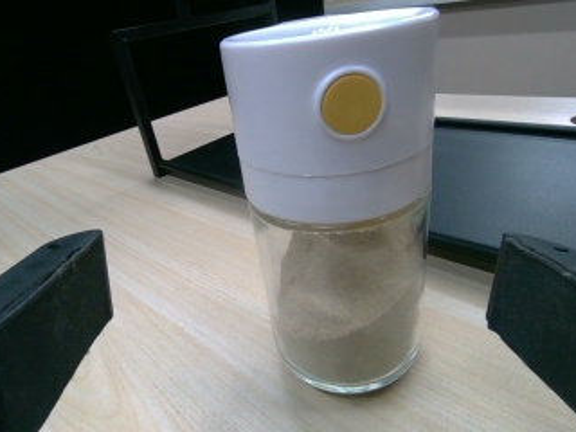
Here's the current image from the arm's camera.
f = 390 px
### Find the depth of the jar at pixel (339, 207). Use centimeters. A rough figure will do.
12 cm

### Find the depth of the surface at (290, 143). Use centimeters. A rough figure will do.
11 cm

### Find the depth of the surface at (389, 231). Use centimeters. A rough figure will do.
13 cm

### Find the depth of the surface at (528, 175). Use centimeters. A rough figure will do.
31 cm

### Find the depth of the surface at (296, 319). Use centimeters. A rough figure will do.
15 cm

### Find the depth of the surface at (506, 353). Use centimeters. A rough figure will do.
18 cm

